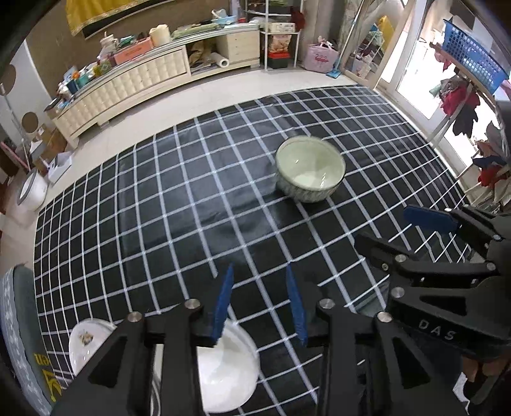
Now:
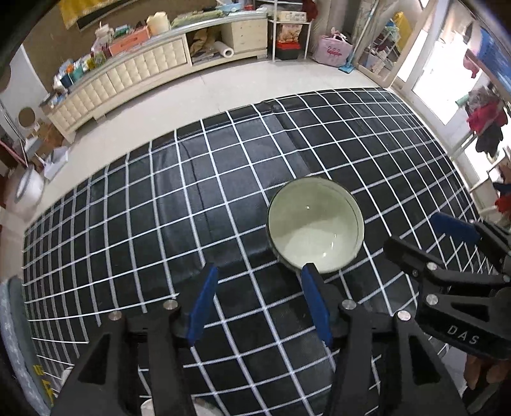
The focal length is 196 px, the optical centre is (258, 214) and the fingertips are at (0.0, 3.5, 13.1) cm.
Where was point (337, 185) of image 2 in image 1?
[325, 143]
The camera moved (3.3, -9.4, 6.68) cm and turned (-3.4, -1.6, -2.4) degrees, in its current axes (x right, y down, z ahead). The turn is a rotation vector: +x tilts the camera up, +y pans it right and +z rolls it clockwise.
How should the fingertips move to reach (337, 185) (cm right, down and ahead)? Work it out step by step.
Match in image 1: (325, 143)
Lens distortion: too large to triangulate
Estimated depth ≈ 20.5 cm
Right of the camera ≈ 8.8 cm
Down from the camera ≈ -3.3 cm
From the fingertips = (right, down, depth) - fingertips = (8.8, -3.3, 20.5) - (0.0, 3.5, 13.1) = (8.8, -6.8, 7.4) cm
Would the fingertips close on that exact spot? no
